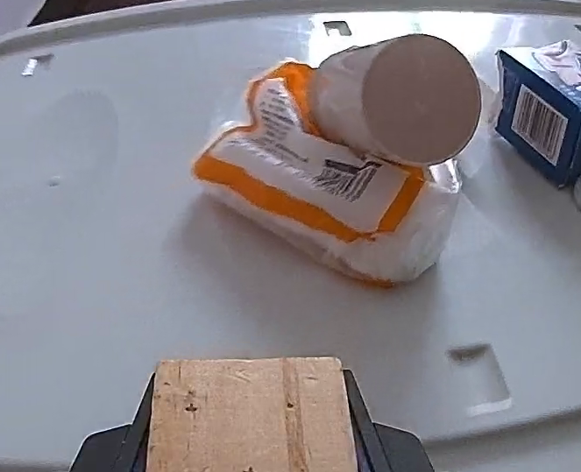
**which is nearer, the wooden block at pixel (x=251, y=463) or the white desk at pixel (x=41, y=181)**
The wooden block

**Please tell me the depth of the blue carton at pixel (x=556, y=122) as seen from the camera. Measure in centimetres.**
About 25.1 cm

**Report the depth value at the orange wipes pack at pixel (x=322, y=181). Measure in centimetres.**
About 21.3 cm

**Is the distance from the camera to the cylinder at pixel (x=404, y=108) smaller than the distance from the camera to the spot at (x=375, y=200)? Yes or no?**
Yes

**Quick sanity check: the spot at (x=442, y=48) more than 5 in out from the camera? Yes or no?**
Yes

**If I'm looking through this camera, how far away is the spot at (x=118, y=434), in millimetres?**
About 92 mm

